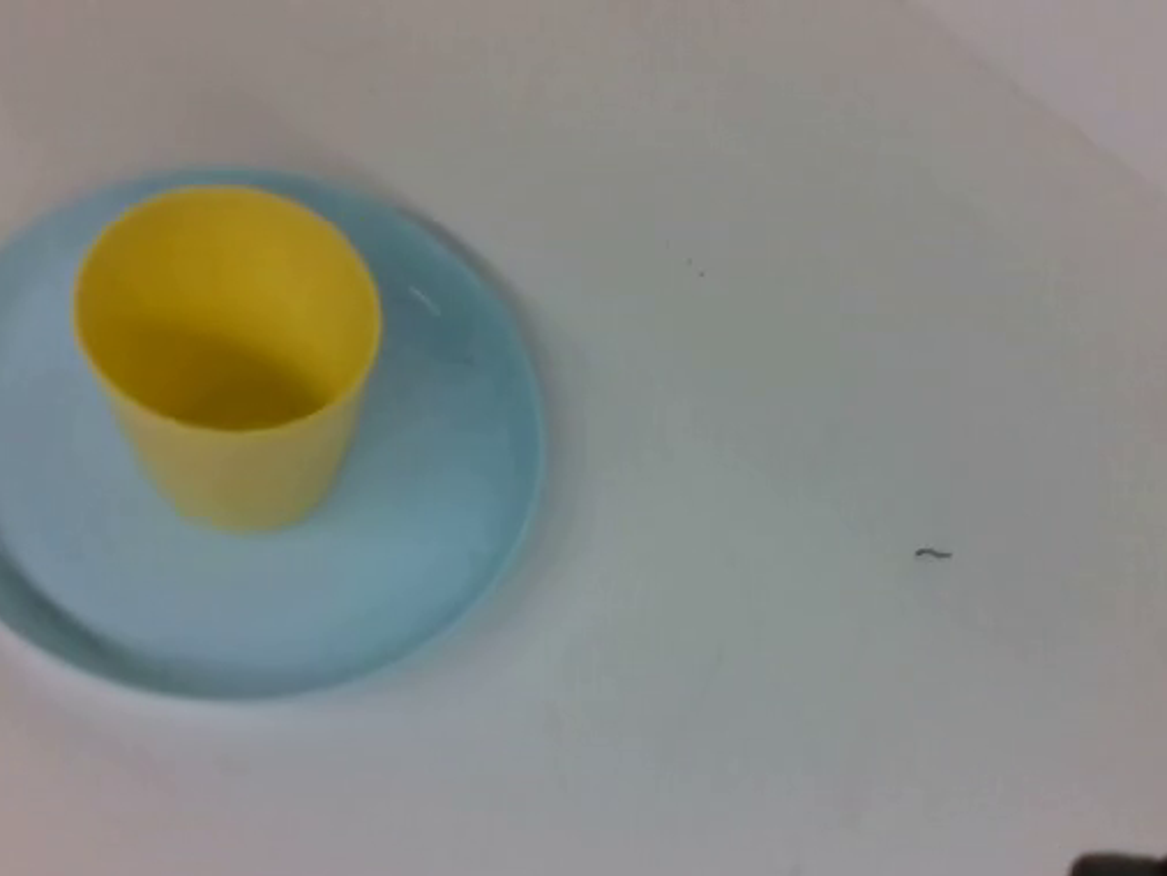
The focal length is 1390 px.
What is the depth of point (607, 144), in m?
0.52
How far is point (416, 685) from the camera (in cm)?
43.2
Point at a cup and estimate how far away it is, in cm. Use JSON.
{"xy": [227, 305], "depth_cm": 43.5}
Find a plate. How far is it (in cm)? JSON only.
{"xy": [47, 519], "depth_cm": 43.6}
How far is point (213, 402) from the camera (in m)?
0.45
